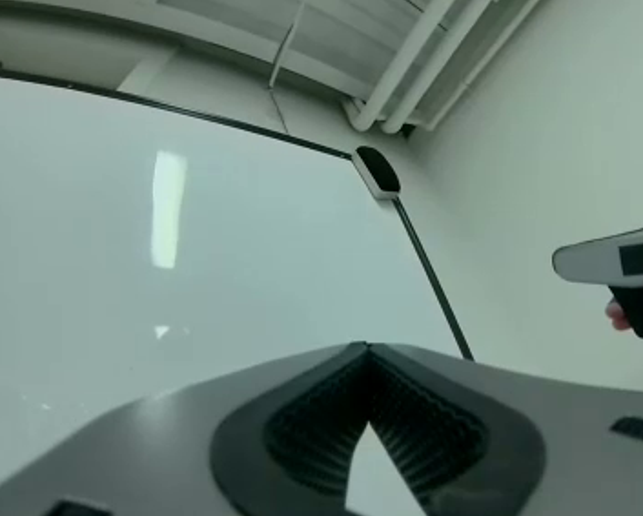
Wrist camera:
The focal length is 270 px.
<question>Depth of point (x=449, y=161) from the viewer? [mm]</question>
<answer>Its depth is about 1424 mm.</answer>
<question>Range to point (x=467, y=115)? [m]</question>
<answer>Approximately 1.320 m.</answer>
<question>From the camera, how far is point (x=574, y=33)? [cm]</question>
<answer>Approximately 73.5 cm.</answer>
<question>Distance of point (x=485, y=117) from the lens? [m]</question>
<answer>The camera is 1.217 m from point (x=485, y=117).</answer>
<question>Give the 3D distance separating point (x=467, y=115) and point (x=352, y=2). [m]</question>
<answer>roughly 0.924 m</answer>
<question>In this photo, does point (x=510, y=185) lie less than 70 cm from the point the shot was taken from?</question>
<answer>No.</answer>
